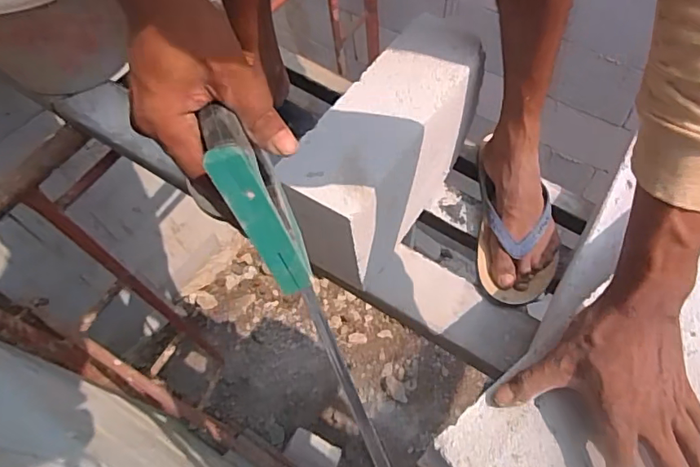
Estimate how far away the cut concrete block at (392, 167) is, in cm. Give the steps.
Endpoints: (481, 41), (304, 239)
Physical size ≈ 33.4 cm
Size in the image = sqrt((481 - 304)^2 + (239 - 41)^2) = 266 px
Focal length ≈ 500 px
Depth = focal length * physical size / size in the image = 500 * 33.4 / 266 = 62.8 cm
